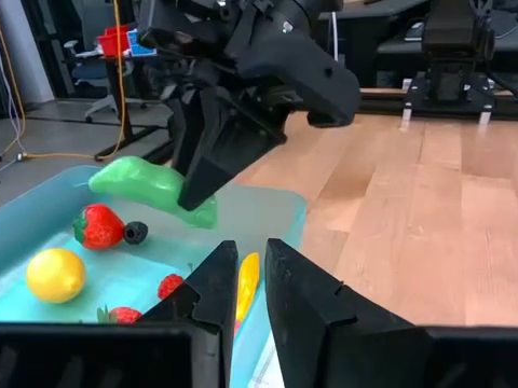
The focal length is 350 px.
Does the lemon measure over 80 millimetres across? (yes/no) No
Does the red strawberry near (98, 225) span less than 20 millimetres in width? (yes/no) No
For horizontal centring in the photo, must the lemon travel left or right? Right
Would moving the red strawberry near (98, 225) left or right bring it to the horizontal centre of the image? Right
